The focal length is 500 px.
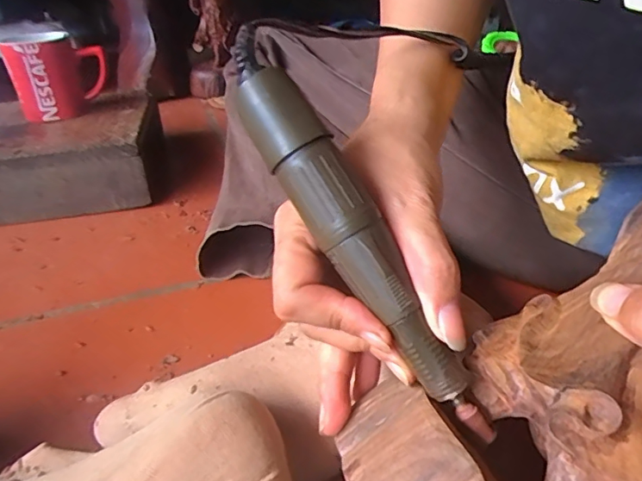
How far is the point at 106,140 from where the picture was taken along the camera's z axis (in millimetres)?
530

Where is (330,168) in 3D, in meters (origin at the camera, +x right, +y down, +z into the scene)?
(0.004, -0.027, 0.189)

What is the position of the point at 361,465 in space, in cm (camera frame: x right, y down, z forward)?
(1.5, 8.1, 18.3)

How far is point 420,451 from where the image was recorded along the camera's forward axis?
0.175 metres

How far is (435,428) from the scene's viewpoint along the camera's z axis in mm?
178

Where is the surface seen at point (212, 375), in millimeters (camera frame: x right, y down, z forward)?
(-56, 70, 259)

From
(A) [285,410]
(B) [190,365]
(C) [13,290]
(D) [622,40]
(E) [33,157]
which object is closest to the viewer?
(D) [622,40]

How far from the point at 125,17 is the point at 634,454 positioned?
0.931m

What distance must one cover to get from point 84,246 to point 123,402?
277 mm

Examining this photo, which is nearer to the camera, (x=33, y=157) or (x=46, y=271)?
(x=46, y=271)

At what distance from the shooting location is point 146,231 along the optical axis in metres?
0.516

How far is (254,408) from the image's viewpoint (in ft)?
0.732

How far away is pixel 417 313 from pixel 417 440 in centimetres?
4.4

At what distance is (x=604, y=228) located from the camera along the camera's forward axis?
0.858ft

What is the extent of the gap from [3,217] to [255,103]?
0.459m

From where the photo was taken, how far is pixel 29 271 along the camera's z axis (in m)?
0.454

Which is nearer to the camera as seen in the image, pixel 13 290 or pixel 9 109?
pixel 13 290

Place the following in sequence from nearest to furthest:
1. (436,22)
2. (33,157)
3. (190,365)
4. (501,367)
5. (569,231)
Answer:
1. (501,367)
2. (569,231)
3. (436,22)
4. (190,365)
5. (33,157)

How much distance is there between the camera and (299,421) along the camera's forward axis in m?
0.250

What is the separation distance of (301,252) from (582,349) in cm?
11.0

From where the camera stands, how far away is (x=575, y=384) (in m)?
0.167

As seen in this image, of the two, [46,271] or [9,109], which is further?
[9,109]
